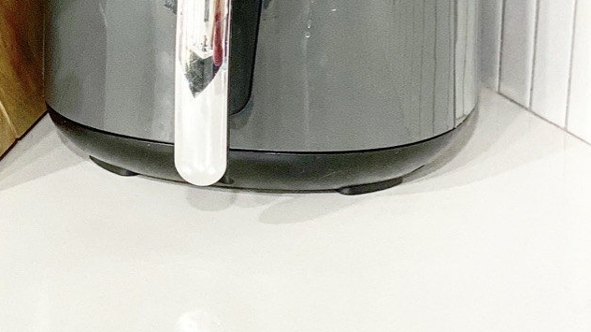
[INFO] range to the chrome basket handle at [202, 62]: 41.2 inches
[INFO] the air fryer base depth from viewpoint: 44.1 inches
